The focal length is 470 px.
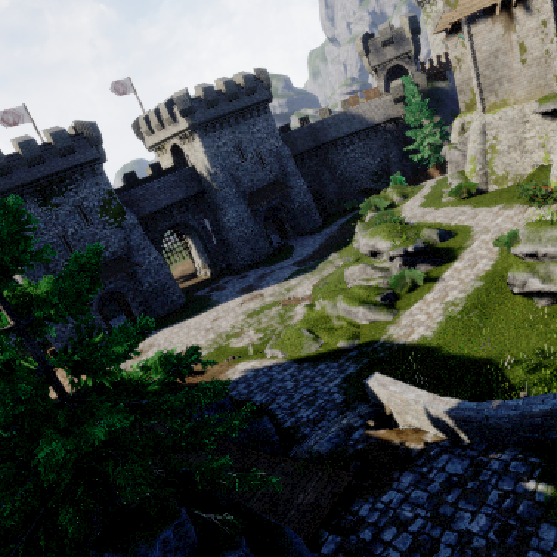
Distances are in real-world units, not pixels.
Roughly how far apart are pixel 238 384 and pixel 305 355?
10.4 feet

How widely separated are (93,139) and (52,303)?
3756 centimetres

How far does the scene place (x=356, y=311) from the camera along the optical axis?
817 inches

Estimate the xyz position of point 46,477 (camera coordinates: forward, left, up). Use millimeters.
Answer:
(5898, 2925, -2547)

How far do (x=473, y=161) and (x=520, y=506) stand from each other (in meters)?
28.1

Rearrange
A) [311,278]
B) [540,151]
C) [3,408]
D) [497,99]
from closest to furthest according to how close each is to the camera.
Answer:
[3,408]
[540,151]
[497,99]
[311,278]

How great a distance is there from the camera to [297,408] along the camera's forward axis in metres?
16.8

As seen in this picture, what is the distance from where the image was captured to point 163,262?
45.1m

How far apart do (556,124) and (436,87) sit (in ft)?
105

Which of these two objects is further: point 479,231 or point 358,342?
point 479,231

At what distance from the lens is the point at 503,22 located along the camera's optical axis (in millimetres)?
28285

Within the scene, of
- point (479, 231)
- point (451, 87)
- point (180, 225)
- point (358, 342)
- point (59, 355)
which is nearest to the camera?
point (59, 355)

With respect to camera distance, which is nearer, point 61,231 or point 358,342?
point 358,342

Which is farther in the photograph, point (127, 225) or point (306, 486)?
point (127, 225)

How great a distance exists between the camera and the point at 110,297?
43184 mm

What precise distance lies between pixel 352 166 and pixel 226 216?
1815 cm

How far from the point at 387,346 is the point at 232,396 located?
672 centimetres

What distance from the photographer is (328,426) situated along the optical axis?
13.8 metres

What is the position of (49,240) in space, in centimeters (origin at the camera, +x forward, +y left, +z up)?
(3942, 1827, 282)

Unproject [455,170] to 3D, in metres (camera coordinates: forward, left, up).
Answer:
(35.00, -13.05, 7.70)

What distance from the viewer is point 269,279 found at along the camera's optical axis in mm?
41252

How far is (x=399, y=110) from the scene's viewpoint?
5407cm

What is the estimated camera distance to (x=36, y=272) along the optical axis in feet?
125
